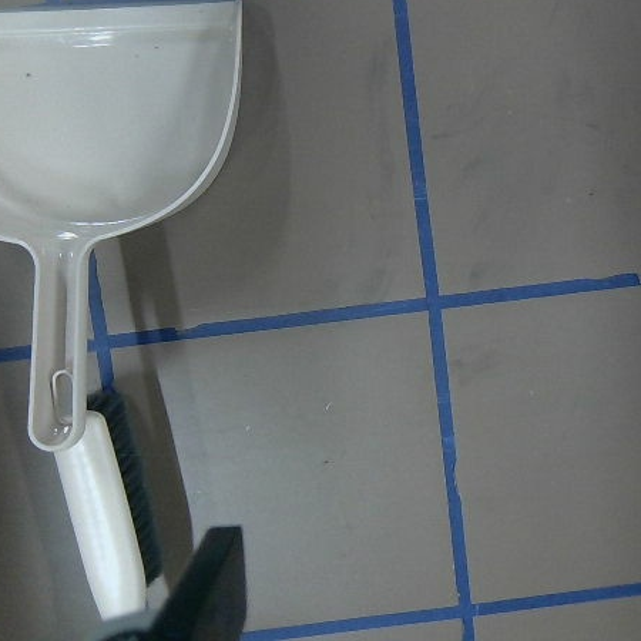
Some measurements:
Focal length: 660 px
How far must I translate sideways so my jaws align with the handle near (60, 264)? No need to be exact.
left: 22 cm
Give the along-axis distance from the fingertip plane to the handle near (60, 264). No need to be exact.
approx. 26 cm
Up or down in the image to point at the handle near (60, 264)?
up
